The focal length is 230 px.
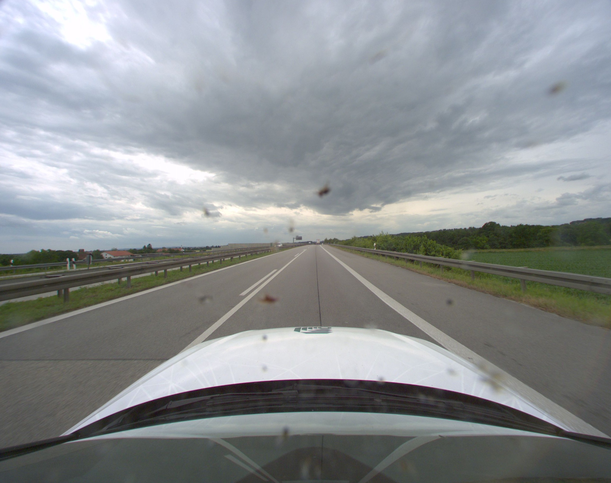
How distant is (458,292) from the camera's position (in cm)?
655

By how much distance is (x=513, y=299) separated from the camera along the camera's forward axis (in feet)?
18.4

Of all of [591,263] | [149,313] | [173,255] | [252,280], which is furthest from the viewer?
[591,263]

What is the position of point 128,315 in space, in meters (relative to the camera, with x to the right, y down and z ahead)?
(-3.93, 1.61, 4.94)

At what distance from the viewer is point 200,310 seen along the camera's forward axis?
17.1ft

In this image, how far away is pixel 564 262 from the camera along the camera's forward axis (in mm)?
72163

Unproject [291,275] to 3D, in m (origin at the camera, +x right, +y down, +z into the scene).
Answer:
(-0.84, 1.60, 10.62)

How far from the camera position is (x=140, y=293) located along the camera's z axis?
23.2 feet

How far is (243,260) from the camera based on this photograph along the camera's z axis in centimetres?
1894

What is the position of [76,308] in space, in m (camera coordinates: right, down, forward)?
(-5.55, 1.60, 5.43)

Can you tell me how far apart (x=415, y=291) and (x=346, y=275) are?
12.0ft

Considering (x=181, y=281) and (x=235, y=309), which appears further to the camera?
(x=181, y=281)

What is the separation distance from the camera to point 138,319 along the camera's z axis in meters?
4.67

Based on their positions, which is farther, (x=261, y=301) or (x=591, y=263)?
(x=591, y=263)

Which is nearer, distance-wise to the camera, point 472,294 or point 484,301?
point 484,301

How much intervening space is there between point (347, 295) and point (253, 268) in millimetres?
8418

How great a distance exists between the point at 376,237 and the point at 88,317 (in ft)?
96.5

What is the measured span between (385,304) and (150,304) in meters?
5.86

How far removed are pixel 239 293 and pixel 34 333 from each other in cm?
392

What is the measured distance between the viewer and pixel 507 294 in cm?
588

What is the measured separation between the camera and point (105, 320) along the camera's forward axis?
462cm

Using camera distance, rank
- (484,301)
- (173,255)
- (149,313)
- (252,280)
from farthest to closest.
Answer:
1. (173,255)
2. (252,280)
3. (484,301)
4. (149,313)

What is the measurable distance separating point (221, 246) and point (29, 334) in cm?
5574
